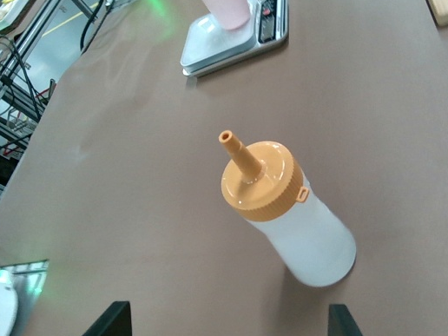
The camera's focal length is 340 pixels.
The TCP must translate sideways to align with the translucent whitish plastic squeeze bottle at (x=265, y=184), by 1.8 centimetres to the right.
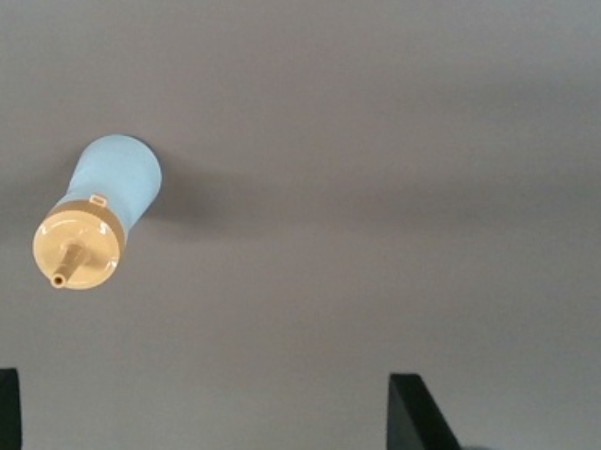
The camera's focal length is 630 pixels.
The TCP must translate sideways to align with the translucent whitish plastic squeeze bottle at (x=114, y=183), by 8.0 centimetres to the left.
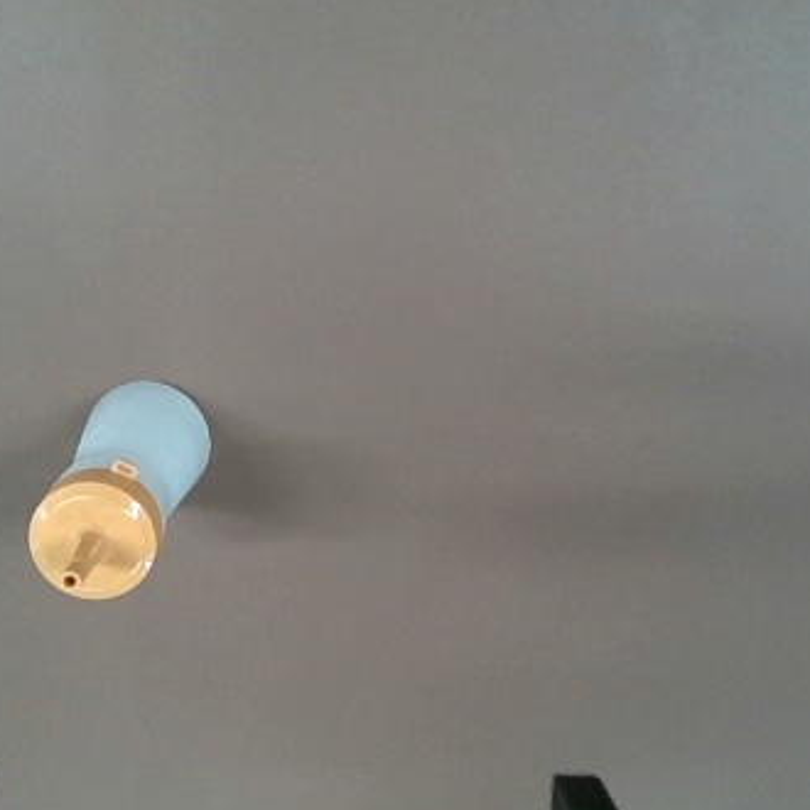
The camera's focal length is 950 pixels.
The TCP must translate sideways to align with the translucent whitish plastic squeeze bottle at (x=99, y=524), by 8.7 centimetres to the left.
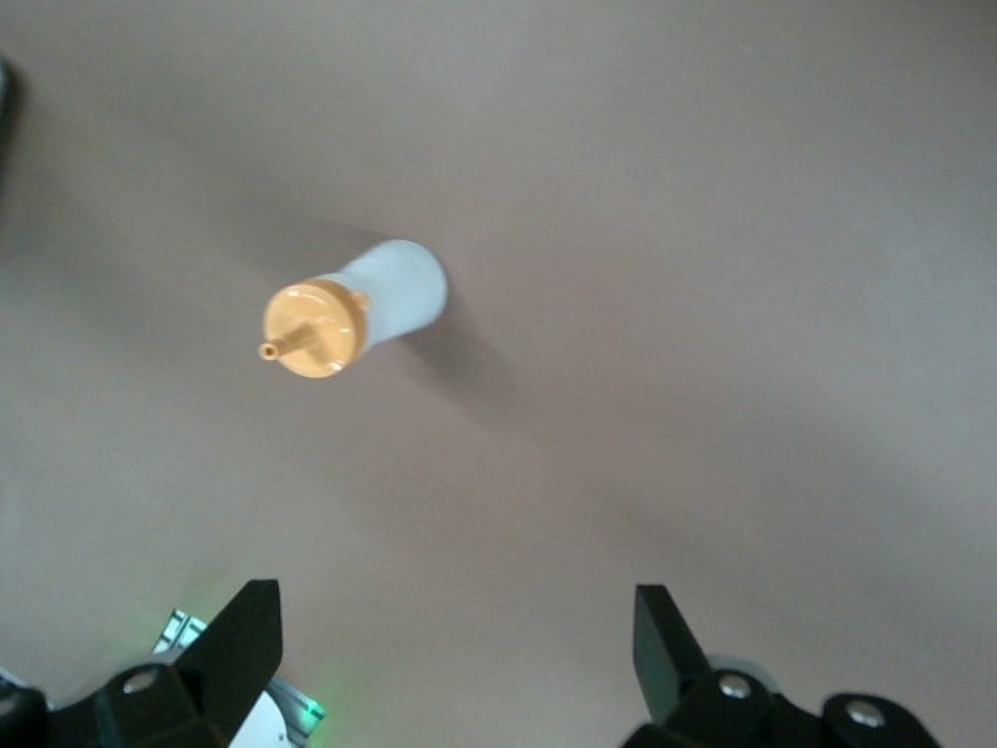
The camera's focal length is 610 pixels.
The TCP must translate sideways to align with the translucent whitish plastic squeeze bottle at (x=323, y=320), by 8.4 centimetres to the left.
